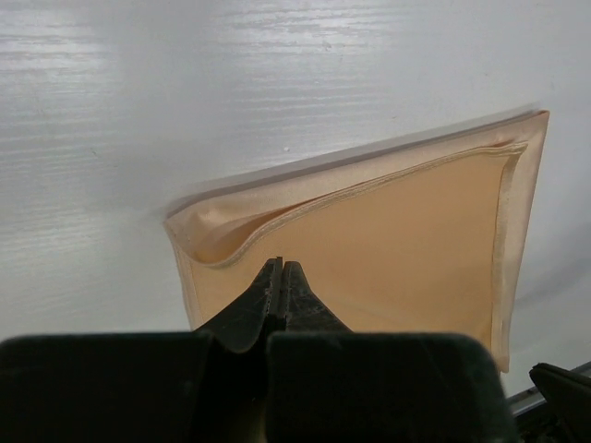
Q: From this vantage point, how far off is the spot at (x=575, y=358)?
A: 44.9 cm
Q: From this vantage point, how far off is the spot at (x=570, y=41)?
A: 23.4 cm
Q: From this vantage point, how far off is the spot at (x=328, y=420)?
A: 2.9 cm
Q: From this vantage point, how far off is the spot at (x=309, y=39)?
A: 17.4 cm
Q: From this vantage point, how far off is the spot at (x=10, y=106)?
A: 14.4 cm
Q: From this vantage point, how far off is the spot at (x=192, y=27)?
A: 15.5 cm
